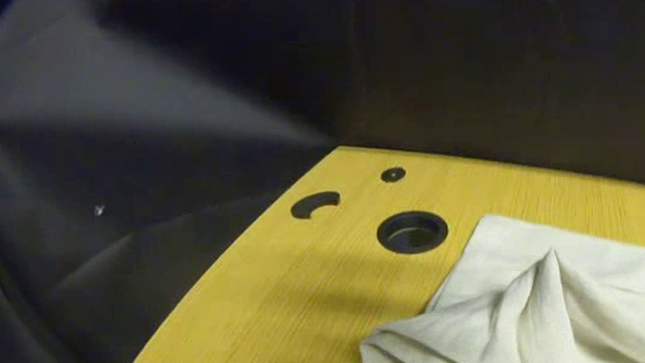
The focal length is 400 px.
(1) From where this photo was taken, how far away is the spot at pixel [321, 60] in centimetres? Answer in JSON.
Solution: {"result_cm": 34.3}
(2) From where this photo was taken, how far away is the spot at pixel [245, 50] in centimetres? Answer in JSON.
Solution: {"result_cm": 36.8}
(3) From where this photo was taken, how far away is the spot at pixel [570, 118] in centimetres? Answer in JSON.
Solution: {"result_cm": 26.6}
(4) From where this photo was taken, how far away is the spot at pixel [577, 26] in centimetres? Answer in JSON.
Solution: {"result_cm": 20.9}
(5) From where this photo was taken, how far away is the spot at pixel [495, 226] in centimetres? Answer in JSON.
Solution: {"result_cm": 27.0}
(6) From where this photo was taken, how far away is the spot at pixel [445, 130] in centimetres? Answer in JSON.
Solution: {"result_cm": 34.5}
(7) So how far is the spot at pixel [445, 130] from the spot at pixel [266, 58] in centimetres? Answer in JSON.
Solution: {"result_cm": 19.4}
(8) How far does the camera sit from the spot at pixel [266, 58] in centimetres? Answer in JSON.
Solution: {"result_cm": 36.8}
